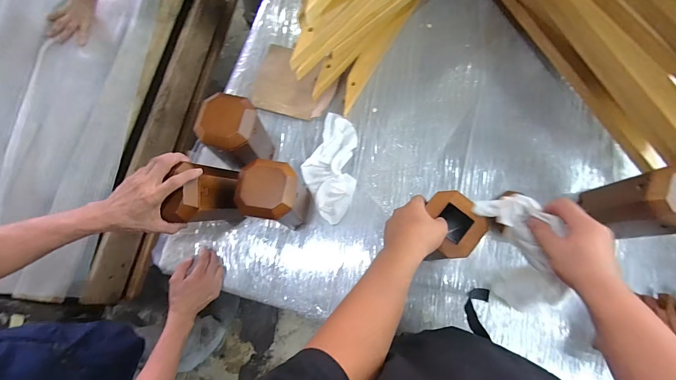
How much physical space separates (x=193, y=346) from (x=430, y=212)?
851 millimetres

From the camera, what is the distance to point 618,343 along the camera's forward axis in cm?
36.5

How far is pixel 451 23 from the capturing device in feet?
2.656

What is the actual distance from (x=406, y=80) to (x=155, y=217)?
0.614m

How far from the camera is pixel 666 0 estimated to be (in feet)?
1.658

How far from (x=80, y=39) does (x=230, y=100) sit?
683 mm

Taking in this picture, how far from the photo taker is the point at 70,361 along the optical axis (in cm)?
52.4

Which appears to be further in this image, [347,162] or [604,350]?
[347,162]

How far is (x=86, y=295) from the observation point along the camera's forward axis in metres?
0.814

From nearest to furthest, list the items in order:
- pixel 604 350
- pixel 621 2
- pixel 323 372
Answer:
pixel 323 372 < pixel 604 350 < pixel 621 2

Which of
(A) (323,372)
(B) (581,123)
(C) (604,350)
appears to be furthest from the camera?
(B) (581,123)

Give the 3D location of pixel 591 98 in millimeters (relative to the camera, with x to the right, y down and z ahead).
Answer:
(562, -203, 693)

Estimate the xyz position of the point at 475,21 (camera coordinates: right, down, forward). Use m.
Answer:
(0.355, -0.436, 0.809)

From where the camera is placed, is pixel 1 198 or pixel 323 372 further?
pixel 1 198

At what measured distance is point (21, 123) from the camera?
2.616 ft

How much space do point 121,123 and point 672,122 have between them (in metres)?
1.192

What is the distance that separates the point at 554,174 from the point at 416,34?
0.471 m

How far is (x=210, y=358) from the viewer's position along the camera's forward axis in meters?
1.337

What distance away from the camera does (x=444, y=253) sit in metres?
0.495

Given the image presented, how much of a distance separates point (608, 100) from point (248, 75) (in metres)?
0.790

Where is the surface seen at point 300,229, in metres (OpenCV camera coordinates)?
(-0.081, 0.085, 0.684)

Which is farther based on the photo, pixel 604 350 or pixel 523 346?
pixel 523 346

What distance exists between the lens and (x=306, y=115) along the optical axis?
741 millimetres
